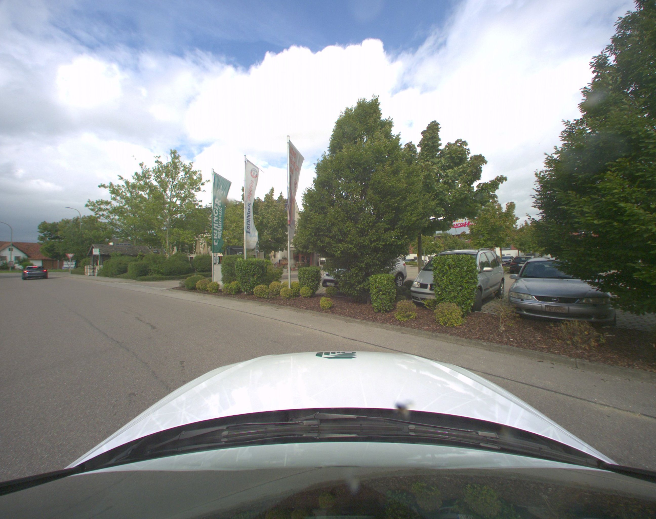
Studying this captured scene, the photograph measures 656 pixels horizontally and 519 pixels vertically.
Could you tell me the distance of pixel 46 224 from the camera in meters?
46.1

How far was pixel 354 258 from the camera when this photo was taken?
259 inches

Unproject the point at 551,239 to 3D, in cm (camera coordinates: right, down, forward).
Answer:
(370, -30, 414)

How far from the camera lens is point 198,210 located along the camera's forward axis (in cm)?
3082

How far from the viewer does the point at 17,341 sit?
513cm

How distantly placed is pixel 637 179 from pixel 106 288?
23872mm

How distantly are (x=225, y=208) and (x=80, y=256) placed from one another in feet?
125

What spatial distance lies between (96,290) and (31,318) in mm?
9715

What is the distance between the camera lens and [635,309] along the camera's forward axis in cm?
332

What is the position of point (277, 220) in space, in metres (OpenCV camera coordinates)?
(-3.98, -2.67, 17.62)

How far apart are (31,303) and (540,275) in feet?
62.9

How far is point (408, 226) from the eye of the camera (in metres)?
6.70

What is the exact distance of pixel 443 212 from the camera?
9.99 m

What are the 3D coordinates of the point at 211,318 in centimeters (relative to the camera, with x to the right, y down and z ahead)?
(-346, 170, 701)

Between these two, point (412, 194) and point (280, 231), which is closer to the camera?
point (412, 194)

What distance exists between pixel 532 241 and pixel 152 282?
2508 cm

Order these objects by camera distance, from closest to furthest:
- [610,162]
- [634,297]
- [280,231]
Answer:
[610,162] → [634,297] → [280,231]

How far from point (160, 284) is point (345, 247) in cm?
1860

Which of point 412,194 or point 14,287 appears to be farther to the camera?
point 14,287

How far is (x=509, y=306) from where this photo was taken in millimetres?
5247

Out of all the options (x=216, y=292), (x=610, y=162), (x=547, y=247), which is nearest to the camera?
(x=610, y=162)

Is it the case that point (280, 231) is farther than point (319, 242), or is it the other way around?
point (280, 231)

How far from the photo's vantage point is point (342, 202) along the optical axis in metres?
6.23
